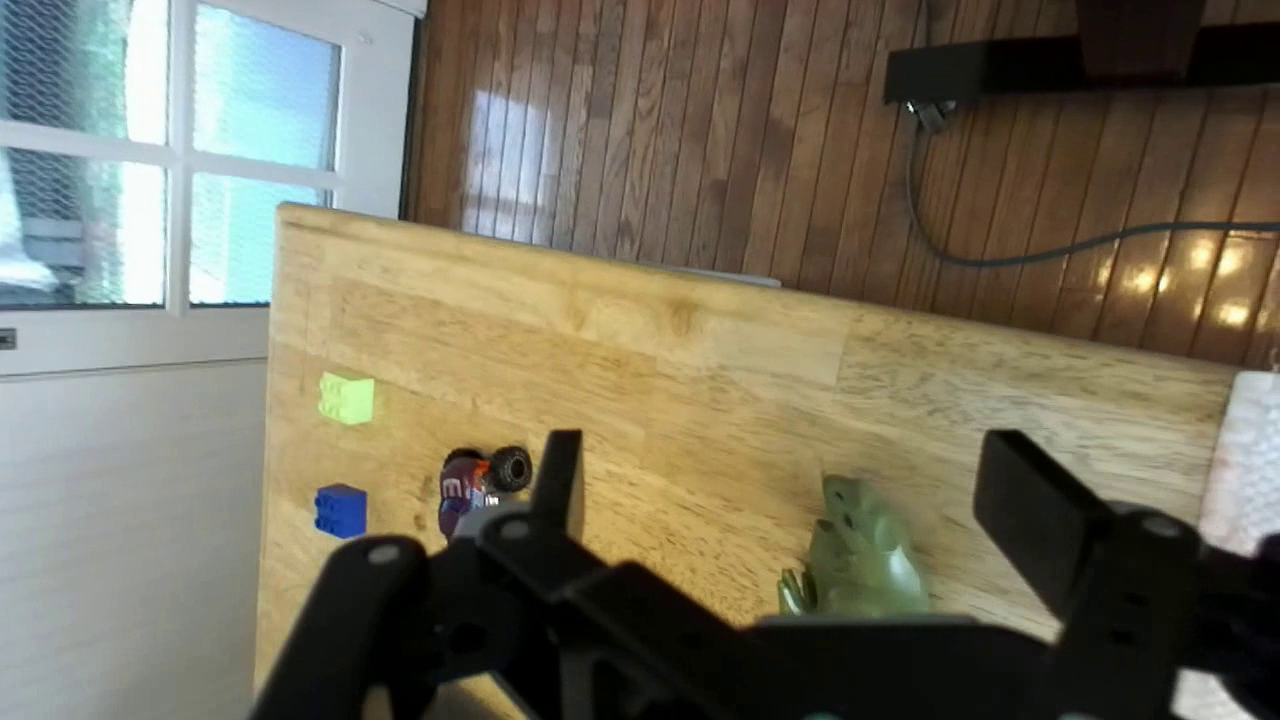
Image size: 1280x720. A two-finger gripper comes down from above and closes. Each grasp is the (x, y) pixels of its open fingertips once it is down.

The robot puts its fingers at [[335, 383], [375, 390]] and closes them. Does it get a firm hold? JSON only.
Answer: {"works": true}

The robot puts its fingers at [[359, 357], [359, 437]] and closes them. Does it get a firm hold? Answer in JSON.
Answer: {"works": true}

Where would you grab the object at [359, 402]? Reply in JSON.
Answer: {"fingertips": [[340, 363], [368, 429]]}

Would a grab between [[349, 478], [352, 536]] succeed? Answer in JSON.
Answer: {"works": true}

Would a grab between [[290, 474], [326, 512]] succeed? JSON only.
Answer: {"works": false, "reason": "misses"}

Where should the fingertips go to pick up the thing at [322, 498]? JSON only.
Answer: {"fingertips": [[344, 458], [346, 553]]}

